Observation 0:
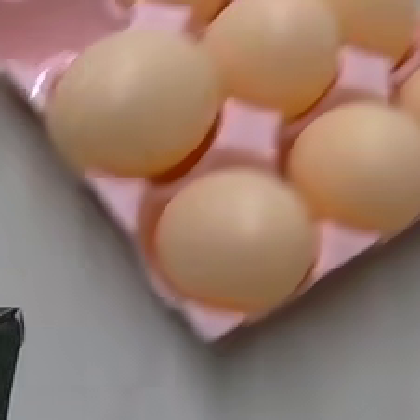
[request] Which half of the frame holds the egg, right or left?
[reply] Left
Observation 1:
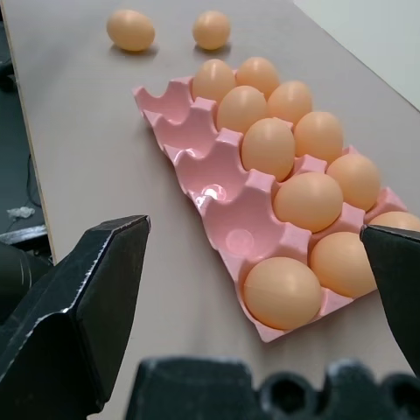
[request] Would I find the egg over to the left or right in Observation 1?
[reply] Right
